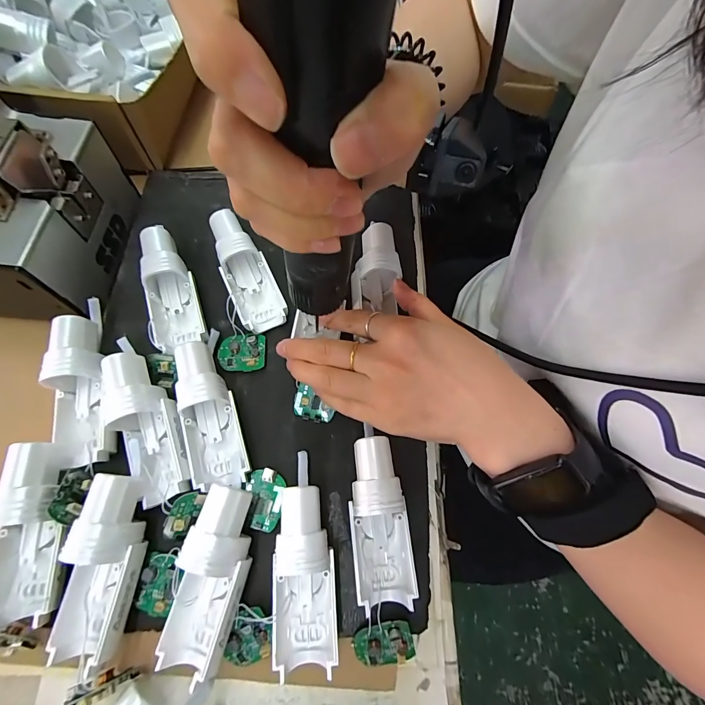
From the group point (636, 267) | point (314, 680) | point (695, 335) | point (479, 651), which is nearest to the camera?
point (695, 335)

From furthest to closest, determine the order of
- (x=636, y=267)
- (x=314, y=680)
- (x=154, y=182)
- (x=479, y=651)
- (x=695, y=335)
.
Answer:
(x=479, y=651)
(x=154, y=182)
(x=314, y=680)
(x=636, y=267)
(x=695, y=335)

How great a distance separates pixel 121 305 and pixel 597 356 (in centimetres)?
32.6

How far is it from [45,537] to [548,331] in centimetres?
32.1

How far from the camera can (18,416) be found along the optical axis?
25.4cm

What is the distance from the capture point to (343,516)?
9.12 inches

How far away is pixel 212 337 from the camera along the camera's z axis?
25.7 cm

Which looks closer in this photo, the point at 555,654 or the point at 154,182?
the point at 154,182

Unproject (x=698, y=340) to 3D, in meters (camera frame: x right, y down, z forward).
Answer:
(0.151, -0.005, 0.158)

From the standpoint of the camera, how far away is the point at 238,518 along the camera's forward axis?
19.8cm

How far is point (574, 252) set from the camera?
20.7 centimetres

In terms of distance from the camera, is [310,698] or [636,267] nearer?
[636,267]

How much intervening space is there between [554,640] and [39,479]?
1.068 m

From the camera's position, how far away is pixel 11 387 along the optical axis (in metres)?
0.259

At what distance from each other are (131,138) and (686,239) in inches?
15.10

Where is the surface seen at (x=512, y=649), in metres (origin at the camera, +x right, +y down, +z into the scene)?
(0.362, 0.674, 0.815)

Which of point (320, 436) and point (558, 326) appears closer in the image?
point (558, 326)

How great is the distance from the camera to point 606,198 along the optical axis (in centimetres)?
18.9

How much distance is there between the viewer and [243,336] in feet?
0.870

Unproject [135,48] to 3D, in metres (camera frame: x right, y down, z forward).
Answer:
(-0.216, -0.302, 0.348)

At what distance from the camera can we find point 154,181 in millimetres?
318

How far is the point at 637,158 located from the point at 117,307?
1.123 feet

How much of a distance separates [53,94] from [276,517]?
1.129 ft
